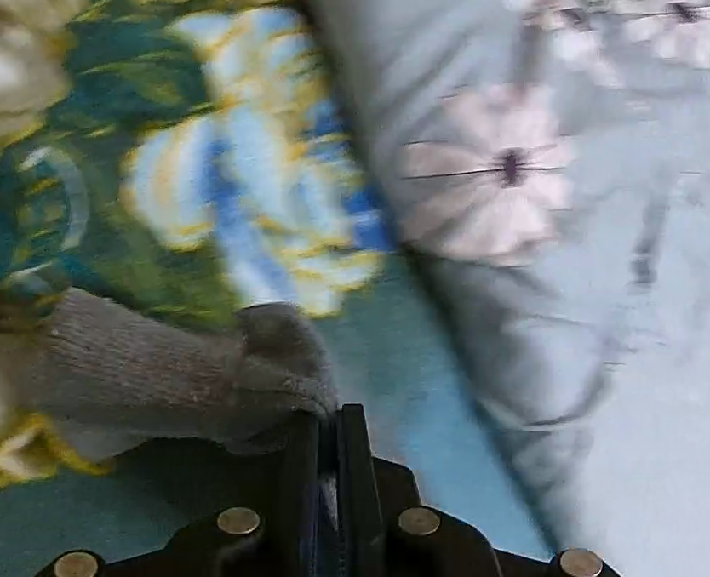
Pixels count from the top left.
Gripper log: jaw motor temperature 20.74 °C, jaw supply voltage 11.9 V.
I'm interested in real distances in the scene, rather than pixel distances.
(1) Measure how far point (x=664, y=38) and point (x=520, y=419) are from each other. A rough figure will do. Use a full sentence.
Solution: From point (x=664, y=38) to point (x=520, y=419) it is 0.57m.
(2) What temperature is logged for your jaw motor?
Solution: The logged jaw motor temperature is 20.74 °C.
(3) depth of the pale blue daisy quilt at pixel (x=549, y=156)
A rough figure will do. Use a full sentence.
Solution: The pale blue daisy quilt at pixel (x=549, y=156) sits 0.39m from the camera.
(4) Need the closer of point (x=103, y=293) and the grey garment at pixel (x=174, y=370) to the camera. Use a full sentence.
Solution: Comparing point (x=103, y=293) with the grey garment at pixel (x=174, y=370), the nearer to the camera is the grey garment at pixel (x=174, y=370).
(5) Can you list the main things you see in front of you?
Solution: Grey knitted fabric item, two floral fabrics, black gripper jaws
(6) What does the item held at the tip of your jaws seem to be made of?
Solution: It seems to be made of a soft, ribbed knit fabric.
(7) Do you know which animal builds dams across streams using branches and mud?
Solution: Beavers build dams across streams using branches and mud.
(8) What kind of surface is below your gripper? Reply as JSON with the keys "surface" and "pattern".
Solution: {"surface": "fabric bedding", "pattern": "floral"}
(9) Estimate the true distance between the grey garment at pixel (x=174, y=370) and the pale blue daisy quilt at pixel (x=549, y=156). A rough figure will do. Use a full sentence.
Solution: The actual distance between the grey garment at pixel (x=174, y=370) and the pale blue daisy quilt at pixel (x=549, y=156) is close to 0.35m.
